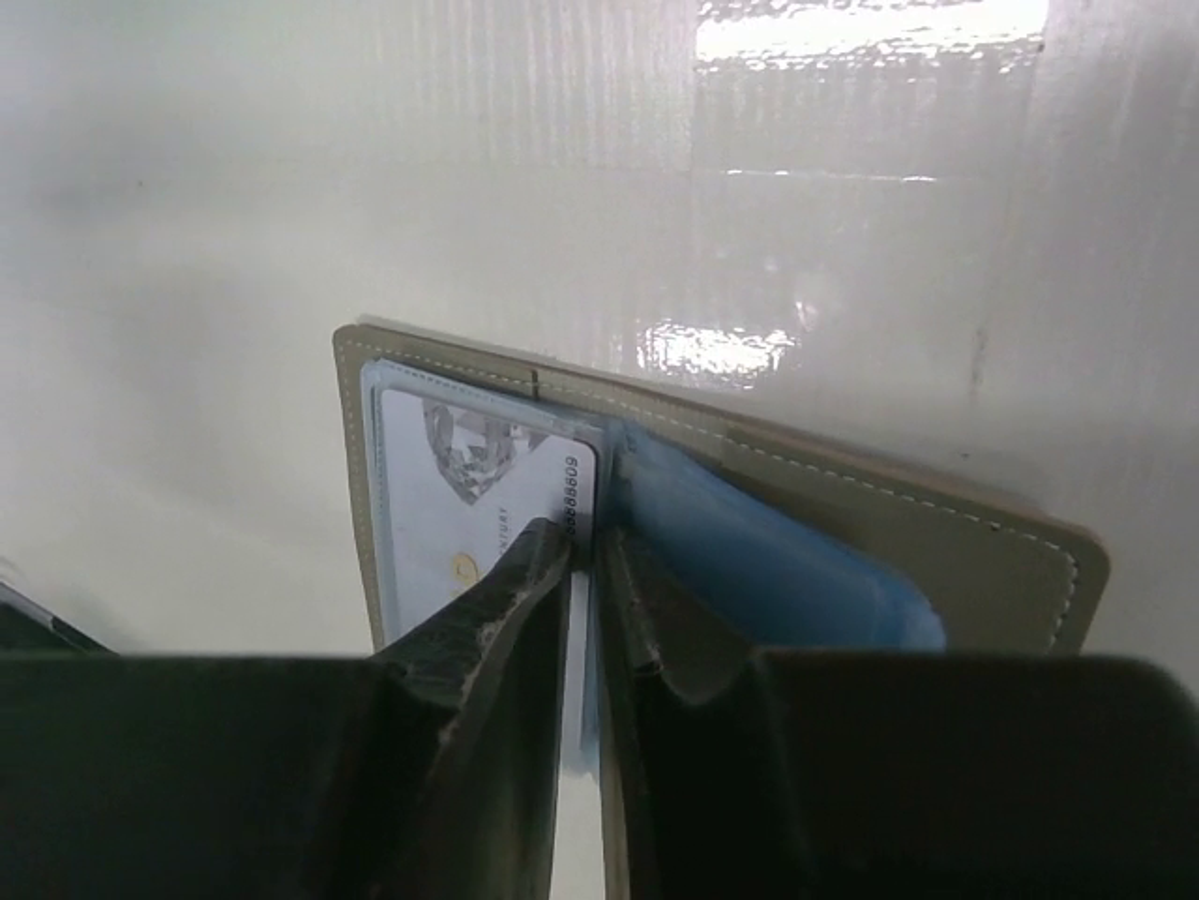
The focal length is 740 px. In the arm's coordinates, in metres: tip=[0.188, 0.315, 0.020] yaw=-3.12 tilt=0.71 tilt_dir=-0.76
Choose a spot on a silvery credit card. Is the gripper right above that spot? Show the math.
Silvery credit card: pixel (458, 492)
Going straight down, the gripper lands at: (606, 517)
Gap right in the image ≈ -0.031 m
Gap up in the image ≈ 0.003 m
Image right, in the arm's axes = (cos(yaw), sin(yaw)) = (cos(-3.12), sin(-3.12)) = (-1.000, -0.022)
Image up, in the arm's axes = (-sin(yaw), cos(yaw)) = (0.022, -1.000)
Move = gap right × image right + gap up × image up = -0.031 × (-1.000, -0.022) + 0.003 × (0.022, -1.000) = (0.031, -0.002) m
Goal = tip + move = (0.188, 0.315) + (0.031, -0.002) = (0.219, 0.313) m
Length of the move = √(0.031² + (-0.002)²) = 0.031 m
Lined up (within 0.02 m)? 0.031 ≥ 0.02, so no
